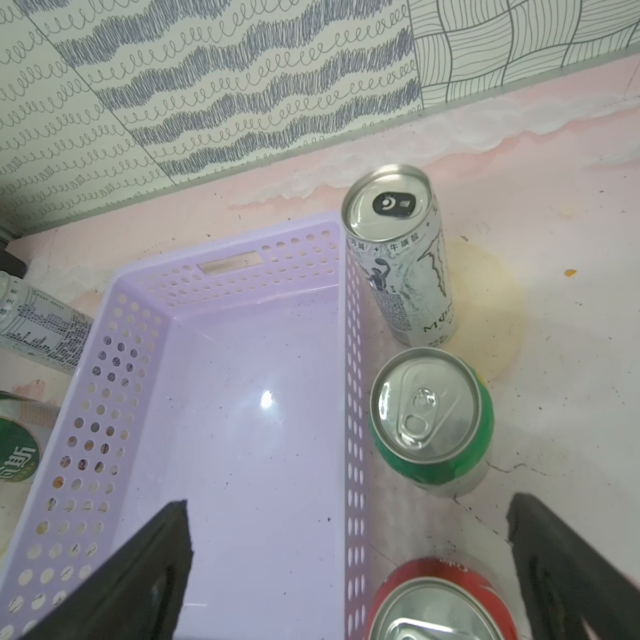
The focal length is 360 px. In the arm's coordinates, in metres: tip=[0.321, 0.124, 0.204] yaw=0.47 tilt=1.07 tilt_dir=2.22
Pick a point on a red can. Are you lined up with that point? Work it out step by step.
Red can: at (440, 598)
Where the gripper would land if lowered straight down: (434, 547)
Gap right in the image ≈ 0.013 m
Gap up in the image ≈ -0.020 m
Image right, in the arm's axes = (cos(yaw), sin(yaw)) = (cos(0.47), sin(0.47)) = (0.892, 0.453)
Image up, in the arm's axes = (-sin(yaw), cos(yaw)) = (-0.453, 0.892)
Move = gap right × image right + gap up × image up = 0.013 × (0.892, 0.453) + (-0.020) × (-0.453, 0.892) = (0.021, -0.012) m
New position = tip + move = (0.321, 0.124) + (0.021, -0.012) = (0.342, 0.112) m
Distance to move = √(0.021² + (-0.012)²) = 0.024 m
Lined up (within 0.02 m)? 0.024 ≥ 0.02, so no
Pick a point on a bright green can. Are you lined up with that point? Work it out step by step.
Bright green can: at (429, 421)
Where the gripper would land if lowered straight down: (434, 547)
Gap right in the image ≈ 0.017 m
Gap up in the image ≈ 0.045 m
Image right, in the arm's axes = (cos(yaw), sin(yaw)) = (cos(0.47), sin(0.47)) = (0.892, 0.453)
Image up, in the arm's axes = (-sin(yaw), cos(yaw)) = (-0.453, 0.892)
Move = gap right × image right + gap up × image up = 0.017 × (0.892, 0.453) + 0.045 × (-0.453, 0.892) = (-0.005, 0.048) m
New position = tip + move = (0.321, 0.124) + (-0.005, 0.048) = (0.316, 0.172) m
Distance to move = √((-0.005)² + 0.048²) = 0.048 m
Lined up (within 0.02 m)? 0.048 ≥ 0.02, so no
